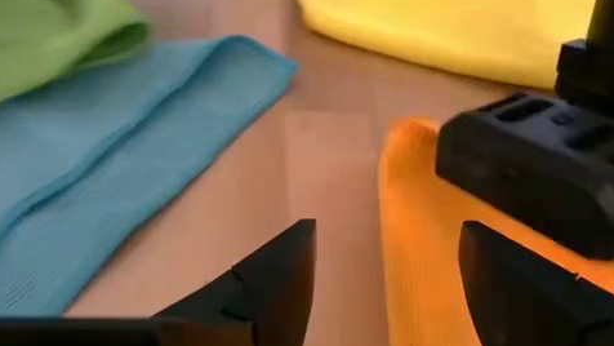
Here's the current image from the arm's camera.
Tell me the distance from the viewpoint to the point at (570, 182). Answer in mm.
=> 91 mm
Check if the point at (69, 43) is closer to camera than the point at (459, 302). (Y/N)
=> N
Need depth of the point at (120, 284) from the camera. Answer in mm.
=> 167 mm
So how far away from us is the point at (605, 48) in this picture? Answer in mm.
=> 134 mm
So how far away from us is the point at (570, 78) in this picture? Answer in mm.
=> 150 mm
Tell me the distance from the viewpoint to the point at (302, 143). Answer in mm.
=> 219 mm
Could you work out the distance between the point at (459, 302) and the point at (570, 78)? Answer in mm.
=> 95 mm
